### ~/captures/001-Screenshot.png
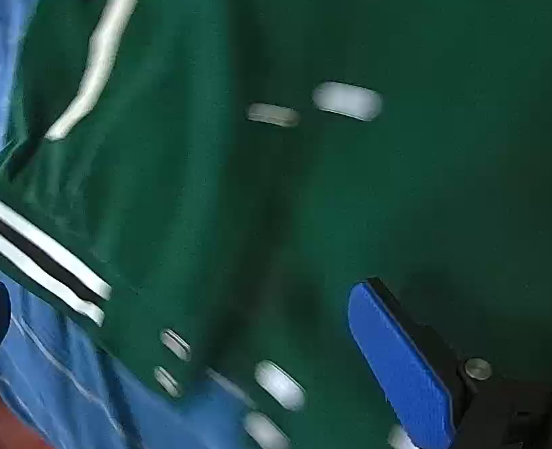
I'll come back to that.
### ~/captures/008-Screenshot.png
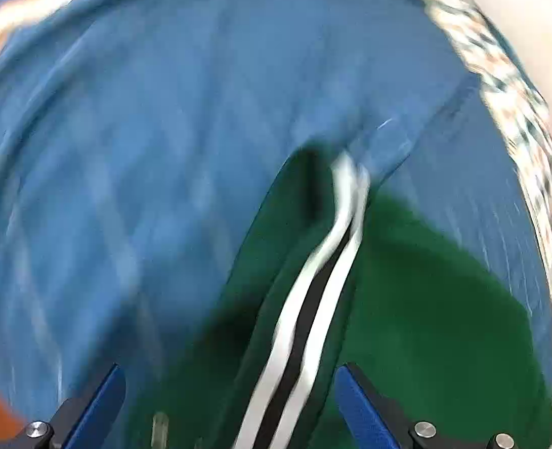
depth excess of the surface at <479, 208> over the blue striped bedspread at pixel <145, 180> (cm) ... 17.6
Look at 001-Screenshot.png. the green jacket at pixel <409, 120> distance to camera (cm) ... 16.6
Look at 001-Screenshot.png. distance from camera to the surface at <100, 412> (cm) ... 22.5
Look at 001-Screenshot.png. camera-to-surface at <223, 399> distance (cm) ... 19.1
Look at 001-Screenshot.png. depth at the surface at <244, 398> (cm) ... 18.7
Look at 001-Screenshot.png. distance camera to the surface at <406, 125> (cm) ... 16.6
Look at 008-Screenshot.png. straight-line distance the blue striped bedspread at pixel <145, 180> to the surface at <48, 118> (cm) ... 10.7
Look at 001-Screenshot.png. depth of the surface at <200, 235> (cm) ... 19.1
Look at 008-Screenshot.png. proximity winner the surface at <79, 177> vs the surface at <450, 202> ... surface at <79, 177>
